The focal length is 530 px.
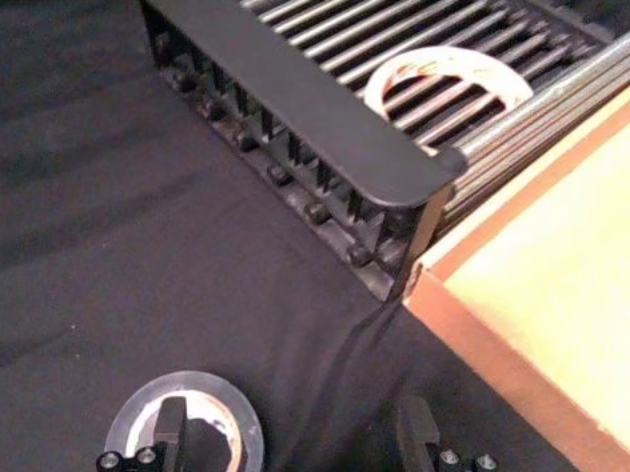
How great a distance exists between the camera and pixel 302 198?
0.277 meters

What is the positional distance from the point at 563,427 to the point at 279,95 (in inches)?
6.66

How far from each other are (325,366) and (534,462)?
0.092 m

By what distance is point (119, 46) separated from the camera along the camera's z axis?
355 mm

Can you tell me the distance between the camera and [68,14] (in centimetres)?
37.6

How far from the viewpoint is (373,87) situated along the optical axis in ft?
0.972

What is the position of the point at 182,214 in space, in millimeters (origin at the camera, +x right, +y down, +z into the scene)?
(-71, -12, 276)

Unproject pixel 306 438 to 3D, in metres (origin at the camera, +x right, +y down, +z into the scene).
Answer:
(-0.004, 0.084, 0.214)

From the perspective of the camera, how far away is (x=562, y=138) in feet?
0.867

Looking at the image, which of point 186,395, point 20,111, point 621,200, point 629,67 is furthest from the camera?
point 20,111

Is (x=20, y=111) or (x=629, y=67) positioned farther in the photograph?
(x=20, y=111)

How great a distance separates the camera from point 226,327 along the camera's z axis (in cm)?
24.1

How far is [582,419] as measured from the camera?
0.636 feet

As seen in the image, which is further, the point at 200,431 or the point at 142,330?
the point at 142,330

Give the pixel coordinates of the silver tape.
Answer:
(186, 452)

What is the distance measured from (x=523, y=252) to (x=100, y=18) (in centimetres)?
32.5

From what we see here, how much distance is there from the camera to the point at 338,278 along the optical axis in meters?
0.257

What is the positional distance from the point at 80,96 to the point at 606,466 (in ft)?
1.101
